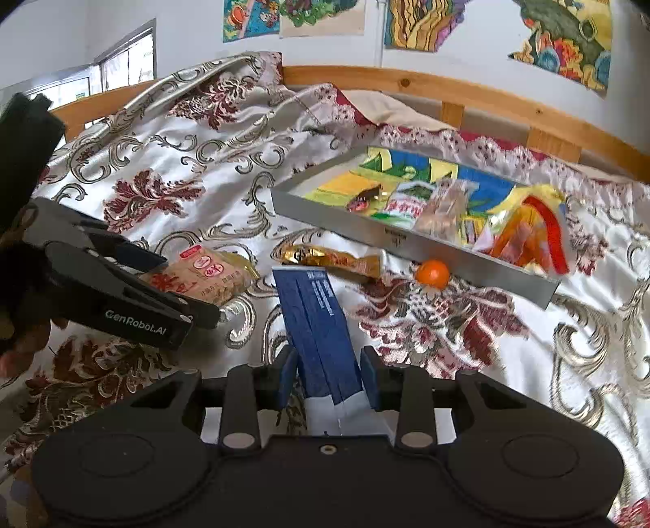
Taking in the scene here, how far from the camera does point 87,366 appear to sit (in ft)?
0.546

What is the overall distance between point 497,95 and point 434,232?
0.423 meters

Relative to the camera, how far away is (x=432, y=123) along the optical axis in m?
0.508

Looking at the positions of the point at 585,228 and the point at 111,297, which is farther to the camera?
the point at 585,228

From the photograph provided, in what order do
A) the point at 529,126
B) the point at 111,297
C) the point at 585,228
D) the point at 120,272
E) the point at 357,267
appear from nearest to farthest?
1. the point at 111,297
2. the point at 120,272
3. the point at 357,267
4. the point at 585,228
5. the point at 529,126

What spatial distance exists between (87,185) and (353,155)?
437 millimetres

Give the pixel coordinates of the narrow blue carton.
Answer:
[319,325]

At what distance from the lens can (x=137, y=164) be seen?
381mm

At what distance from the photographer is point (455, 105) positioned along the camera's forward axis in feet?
1.661

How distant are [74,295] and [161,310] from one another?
4.9 cm

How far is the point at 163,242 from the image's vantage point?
11.43 inches

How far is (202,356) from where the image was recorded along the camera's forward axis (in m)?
0.197

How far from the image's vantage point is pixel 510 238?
0.225 meters

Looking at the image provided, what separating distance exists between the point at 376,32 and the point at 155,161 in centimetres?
57.5

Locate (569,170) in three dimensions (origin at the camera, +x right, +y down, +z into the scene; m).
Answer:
(0.420, -0.191, 0.380)

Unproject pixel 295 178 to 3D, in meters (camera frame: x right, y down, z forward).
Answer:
(-0.048, -0.145, 0.417)

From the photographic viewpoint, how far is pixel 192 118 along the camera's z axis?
46.9cm

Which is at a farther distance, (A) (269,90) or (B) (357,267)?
(A) (269,90)
